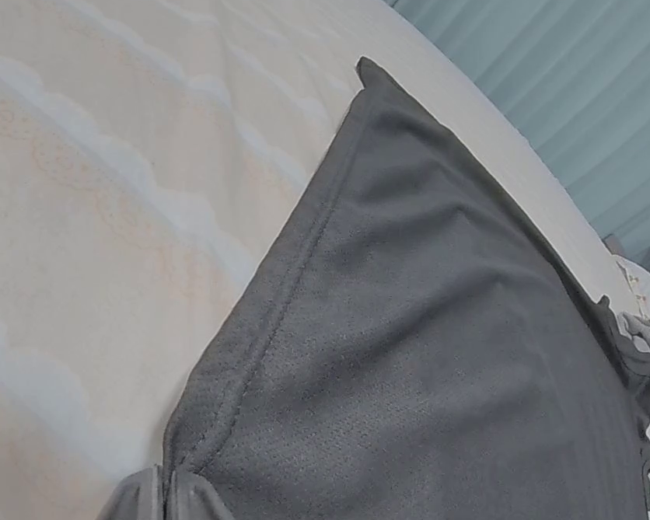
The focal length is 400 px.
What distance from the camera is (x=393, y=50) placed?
0.593 metres

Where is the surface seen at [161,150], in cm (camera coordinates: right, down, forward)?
(-6.0, -4.3, 14.3)

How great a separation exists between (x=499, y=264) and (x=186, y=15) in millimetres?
253

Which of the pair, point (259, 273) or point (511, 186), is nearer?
point (259, 273)

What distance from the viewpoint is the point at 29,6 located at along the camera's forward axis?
138 mm

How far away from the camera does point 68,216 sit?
0.103 meters

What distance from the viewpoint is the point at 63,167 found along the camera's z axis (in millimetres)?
109

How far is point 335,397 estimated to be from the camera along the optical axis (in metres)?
0.131

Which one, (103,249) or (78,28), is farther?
(78,28)

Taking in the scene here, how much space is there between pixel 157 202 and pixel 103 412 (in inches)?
2.89

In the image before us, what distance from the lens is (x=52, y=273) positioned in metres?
0.092

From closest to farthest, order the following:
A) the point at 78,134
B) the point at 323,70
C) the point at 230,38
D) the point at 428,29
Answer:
1. the point at 78,134
2. the point at 230,38
3. the point at 323,70
4. the point at 428,29

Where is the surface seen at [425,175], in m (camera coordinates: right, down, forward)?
(0.068, -0.055, 0.276)

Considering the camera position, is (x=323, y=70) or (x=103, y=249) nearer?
(x=103, y=249)

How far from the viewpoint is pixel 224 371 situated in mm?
107

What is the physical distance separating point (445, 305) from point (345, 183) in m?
0.077

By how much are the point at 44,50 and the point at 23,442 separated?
155mm

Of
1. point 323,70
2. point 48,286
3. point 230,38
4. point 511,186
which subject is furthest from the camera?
point 511,186

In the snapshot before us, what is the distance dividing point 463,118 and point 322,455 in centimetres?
61.3

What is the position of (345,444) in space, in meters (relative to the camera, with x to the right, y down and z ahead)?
(0.009, 0.058, 0.125)

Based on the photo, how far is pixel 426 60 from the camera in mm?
786

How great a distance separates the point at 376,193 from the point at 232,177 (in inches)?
3.37

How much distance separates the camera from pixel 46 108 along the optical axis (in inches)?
4.54
